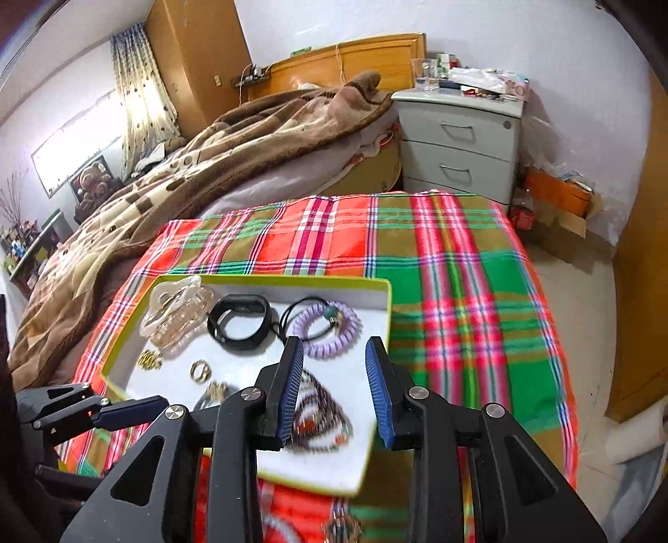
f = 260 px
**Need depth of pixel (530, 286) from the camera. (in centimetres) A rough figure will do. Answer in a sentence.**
The z-distance from the camera to pixel (530, 286) is 19 centimetres.

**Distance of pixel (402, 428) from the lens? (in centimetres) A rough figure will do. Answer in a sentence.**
In camera coordinates, pixel (402, 428) has a depth of 7 centimetres.

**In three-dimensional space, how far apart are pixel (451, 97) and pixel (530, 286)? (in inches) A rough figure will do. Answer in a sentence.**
Pixel (451, 97) and pixel (530, 286) are 26 inches apart.

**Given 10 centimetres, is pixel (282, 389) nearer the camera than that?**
Yes.

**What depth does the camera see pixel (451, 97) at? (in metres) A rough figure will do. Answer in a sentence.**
Pixel (451, 97) lies at roughly 0.54 metres from the camera.

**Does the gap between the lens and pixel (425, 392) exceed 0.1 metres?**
No.

